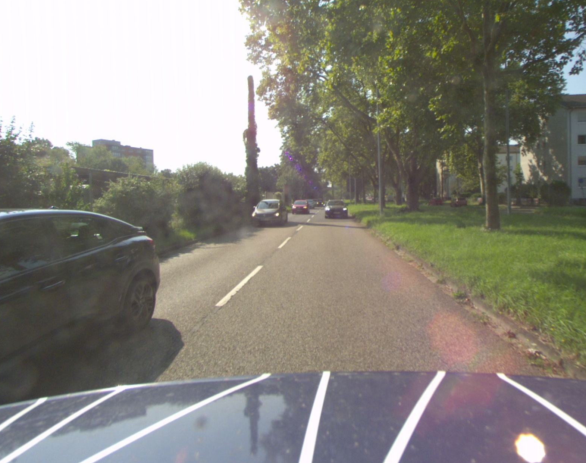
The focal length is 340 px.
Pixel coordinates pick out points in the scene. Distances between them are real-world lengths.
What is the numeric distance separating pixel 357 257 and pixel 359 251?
3.46 ft

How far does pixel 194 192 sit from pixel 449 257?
12.9 metres

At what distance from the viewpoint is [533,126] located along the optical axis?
35.0 m

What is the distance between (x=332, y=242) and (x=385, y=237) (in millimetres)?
1857

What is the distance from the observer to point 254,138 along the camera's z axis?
26.5m

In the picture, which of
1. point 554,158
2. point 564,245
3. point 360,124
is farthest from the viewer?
point 554,158

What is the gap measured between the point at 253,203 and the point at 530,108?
3356 centimetres

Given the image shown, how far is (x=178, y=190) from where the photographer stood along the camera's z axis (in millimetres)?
14268

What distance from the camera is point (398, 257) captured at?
825 cm

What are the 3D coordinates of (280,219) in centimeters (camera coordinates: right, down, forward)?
(-59, -74, 1973)

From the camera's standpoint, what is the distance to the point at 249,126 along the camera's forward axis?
26.3 m

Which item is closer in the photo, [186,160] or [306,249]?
[306,249]

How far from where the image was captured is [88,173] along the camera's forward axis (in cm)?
1698

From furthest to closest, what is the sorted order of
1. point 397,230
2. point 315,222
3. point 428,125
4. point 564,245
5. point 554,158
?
point 554,158, point 315,222, point 428,125, point 397,230, point 564,245

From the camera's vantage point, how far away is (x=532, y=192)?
40.7m

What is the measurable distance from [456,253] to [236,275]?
4.76 m

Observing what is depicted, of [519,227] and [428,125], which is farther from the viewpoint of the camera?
[428,125]

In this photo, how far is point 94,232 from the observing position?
13.1 ft

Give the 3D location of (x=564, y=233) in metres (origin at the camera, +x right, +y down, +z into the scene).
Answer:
(7.48, 0.08, 8.60)

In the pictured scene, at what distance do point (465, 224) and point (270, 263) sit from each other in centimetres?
747

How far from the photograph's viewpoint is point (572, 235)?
818 centimetres

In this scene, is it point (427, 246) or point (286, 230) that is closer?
point (427, 246)

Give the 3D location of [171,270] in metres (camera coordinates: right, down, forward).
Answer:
(-2.85, 0.90, 8.63)
